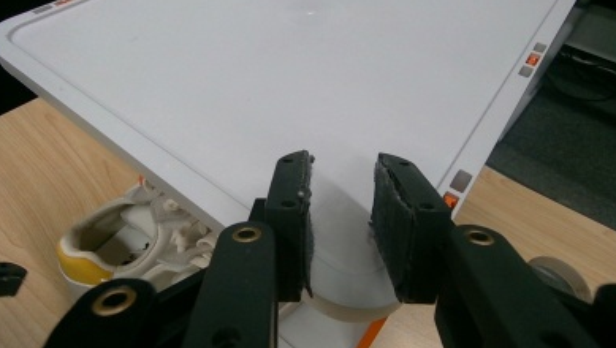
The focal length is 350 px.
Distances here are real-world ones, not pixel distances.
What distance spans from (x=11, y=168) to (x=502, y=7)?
0.440m

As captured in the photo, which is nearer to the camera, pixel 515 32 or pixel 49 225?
pixel 515 32

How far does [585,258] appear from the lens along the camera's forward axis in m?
0.285

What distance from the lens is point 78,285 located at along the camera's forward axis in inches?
7.79

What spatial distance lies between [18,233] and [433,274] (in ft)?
1.168

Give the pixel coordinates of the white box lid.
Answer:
[296, 76]

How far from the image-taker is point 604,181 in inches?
45.33

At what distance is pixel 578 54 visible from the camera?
59.29 inches

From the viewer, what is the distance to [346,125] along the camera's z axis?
0.409 feet

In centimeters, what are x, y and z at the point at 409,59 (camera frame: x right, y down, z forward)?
(5.0, -5.6, 16.6)

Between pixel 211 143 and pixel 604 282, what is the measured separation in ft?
1.064

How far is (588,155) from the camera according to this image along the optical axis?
1222 mm

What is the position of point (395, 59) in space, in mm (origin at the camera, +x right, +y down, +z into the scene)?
(42, -56, 165)

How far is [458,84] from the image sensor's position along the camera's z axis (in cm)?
15.5

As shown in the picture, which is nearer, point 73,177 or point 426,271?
point 426,271

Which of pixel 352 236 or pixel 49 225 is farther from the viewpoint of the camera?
pixel 49 225

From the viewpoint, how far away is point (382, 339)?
0.806ft

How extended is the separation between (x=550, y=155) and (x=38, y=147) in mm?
1443
